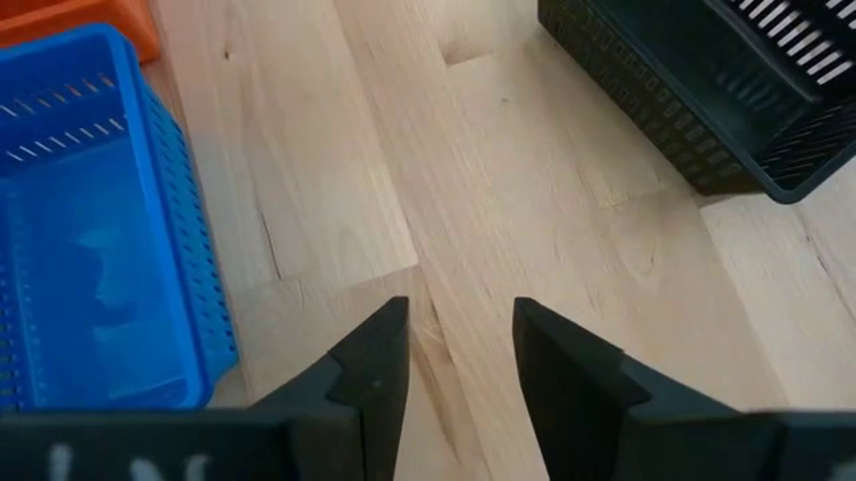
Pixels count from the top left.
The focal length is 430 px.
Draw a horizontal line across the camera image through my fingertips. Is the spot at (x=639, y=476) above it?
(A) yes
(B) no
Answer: (B) no
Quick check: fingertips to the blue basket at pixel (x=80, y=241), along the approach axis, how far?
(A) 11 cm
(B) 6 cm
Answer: (A) 11 cm
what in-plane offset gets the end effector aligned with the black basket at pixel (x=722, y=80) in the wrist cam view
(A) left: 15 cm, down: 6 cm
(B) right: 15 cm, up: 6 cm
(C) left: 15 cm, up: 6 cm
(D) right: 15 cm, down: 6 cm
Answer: (B) right: 15 cm, up: 6 cm
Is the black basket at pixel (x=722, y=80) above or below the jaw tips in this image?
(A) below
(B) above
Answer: (B) above
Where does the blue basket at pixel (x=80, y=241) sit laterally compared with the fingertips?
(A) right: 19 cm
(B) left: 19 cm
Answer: (B) left: 19 cm
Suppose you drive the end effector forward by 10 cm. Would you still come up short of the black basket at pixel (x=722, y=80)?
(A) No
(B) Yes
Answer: (B) Yes
